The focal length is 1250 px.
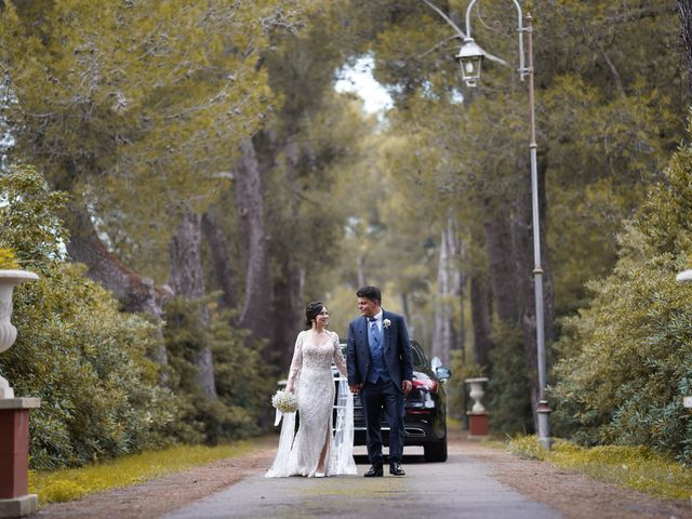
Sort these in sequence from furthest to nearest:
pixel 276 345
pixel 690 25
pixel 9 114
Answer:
pixel 276 345, pixel 9 114, pixel 690 25

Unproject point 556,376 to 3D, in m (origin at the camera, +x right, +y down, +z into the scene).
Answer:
(4.06, 2.27, 24.25)

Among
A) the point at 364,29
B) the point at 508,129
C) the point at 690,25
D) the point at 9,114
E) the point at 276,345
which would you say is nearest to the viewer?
the point at 690,25

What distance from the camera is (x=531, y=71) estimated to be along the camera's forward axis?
21125mm

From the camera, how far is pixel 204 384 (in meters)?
27.2

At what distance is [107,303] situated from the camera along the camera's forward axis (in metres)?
19.8

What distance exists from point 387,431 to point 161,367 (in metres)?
7.68

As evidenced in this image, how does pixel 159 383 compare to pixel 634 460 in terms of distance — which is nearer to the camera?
pixel 634 460

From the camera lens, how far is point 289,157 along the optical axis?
41.1 meters

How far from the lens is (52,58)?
2053 cm

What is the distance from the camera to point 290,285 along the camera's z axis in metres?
41.6

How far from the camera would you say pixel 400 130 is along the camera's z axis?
124ft

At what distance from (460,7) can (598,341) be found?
11.4 meters

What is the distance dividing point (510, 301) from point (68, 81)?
15516 millimetres

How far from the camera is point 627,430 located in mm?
17391

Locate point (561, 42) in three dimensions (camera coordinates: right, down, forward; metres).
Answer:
(4.13, -4.15, 24.00)

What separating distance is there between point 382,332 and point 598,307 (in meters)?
9.02

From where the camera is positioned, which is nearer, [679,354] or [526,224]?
[679,354]

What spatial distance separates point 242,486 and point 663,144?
13.5m

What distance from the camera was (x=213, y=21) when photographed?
22.8 meters

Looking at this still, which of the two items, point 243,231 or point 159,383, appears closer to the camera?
point 159,383

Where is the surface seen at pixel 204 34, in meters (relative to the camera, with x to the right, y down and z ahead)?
(-2.53, -4.04, 22.48)

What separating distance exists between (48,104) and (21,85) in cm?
56
